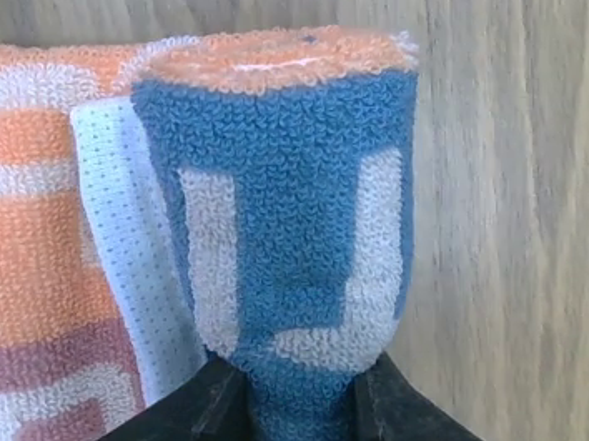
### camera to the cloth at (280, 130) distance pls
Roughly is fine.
0.09 metres

